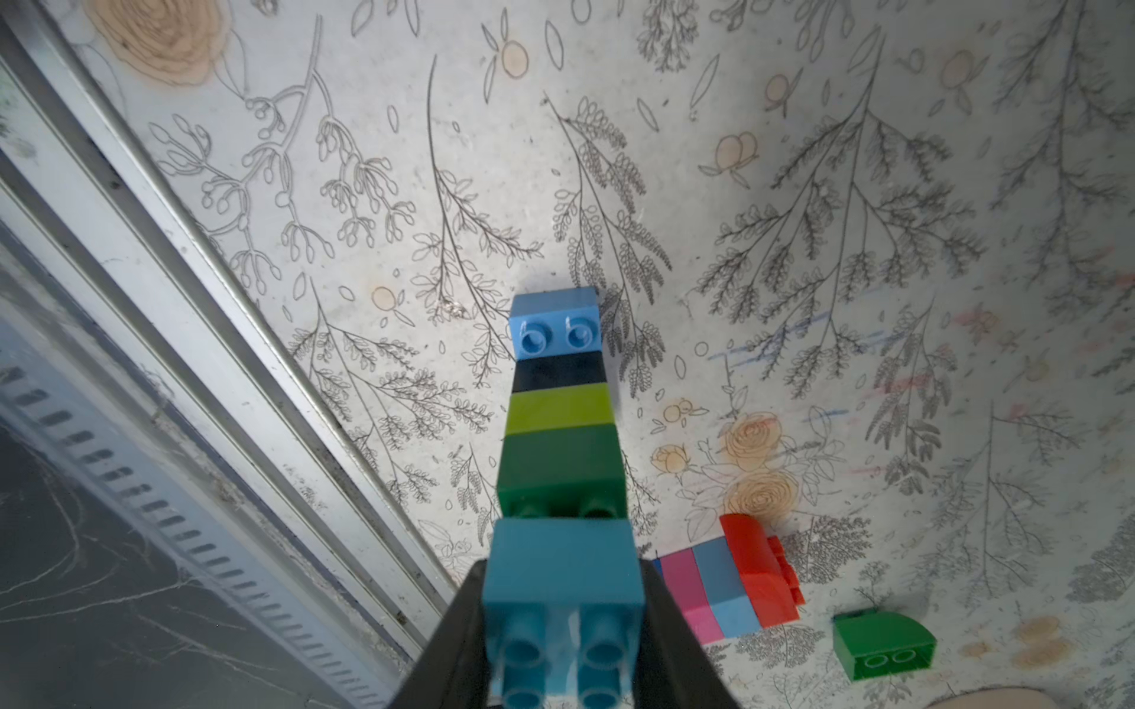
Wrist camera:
Edge to edge, the light blue brick located at (553, 321) spans 3.1 centimeters.
The range from the camera to the green brick located at (561, 468) is 10.0 centimeters.
The real-world distance between the blue base brick located at (561, 597) and the green brick located at (561, 468) is approximately 3.1 centimeters.
